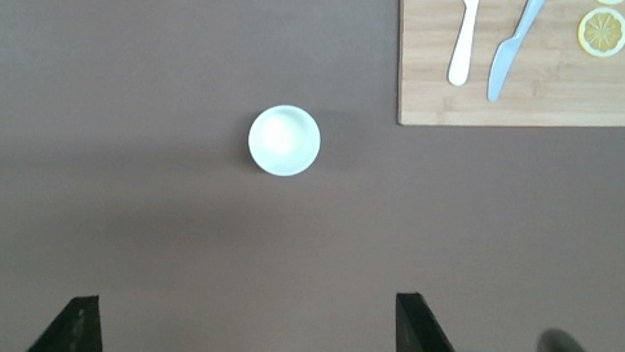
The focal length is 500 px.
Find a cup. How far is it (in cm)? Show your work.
Location: (284, 141)
Opposite edges: (247, 141), (320, 141)
Apparent size = 320 − 247 = 73 px
Physical size ≈ 8.4 cm
Depth = focal length × physical size ÷ apparent size = 500 × 8.4 ÷ 73 = 57.5 cm
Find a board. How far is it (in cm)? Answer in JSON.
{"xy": [540, 23], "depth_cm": 59.9}
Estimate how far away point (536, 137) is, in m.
0.621
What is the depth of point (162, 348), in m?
0.646
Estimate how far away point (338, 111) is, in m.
0.620
